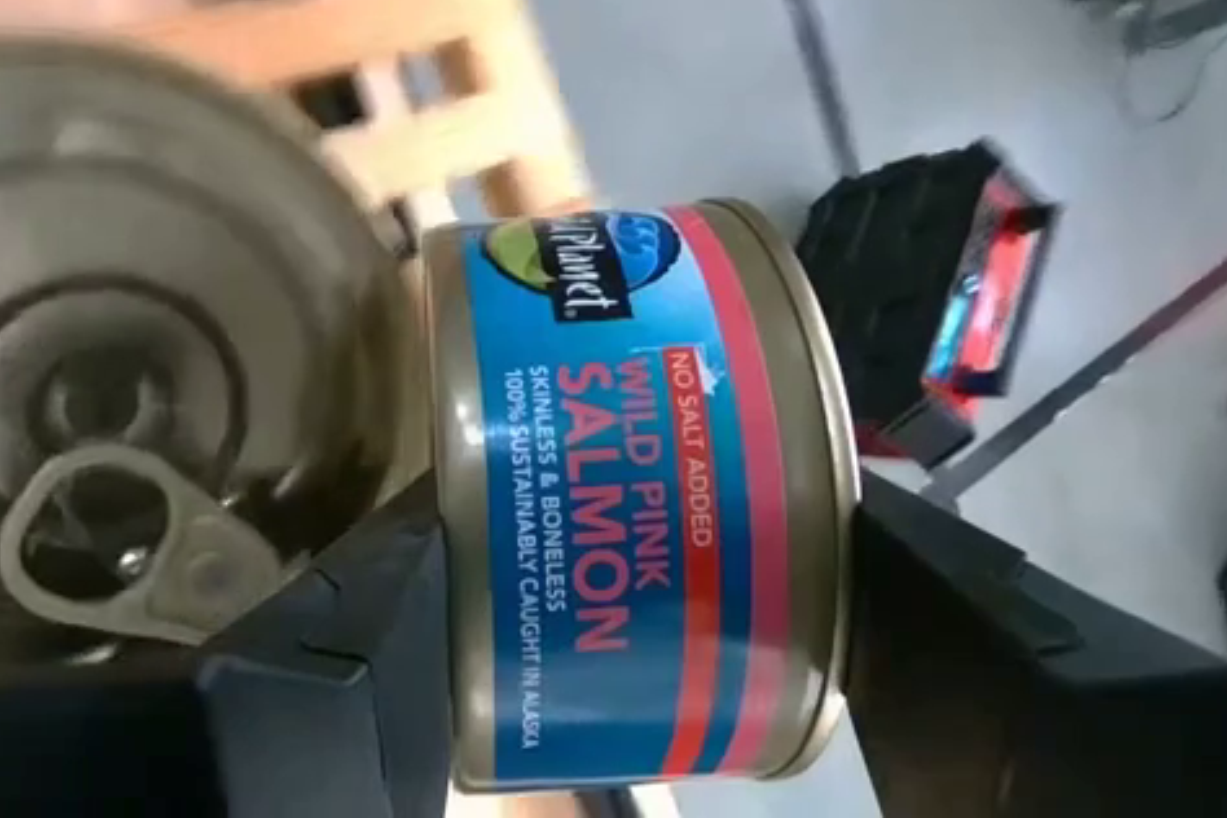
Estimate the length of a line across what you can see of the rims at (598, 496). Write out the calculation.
Actual span ≈ 4.3 cm
Edge pixels: (441, 504), (857, 483)
Span in pixels = sqrt((857 - 441)^2 + (504 - 483)^2) = 417 px
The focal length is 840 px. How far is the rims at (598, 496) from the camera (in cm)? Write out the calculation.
Depth = focal length * actual span / span in pixels = 840 * 4.3 / 417 = 8.7 cm
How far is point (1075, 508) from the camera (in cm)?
211.3
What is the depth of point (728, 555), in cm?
8.5
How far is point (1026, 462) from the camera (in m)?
2.006
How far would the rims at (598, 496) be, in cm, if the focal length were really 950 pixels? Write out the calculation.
Depth = focal length * actual span / span in pixels = 950 * 4.3 / 417 = 9.8 cm
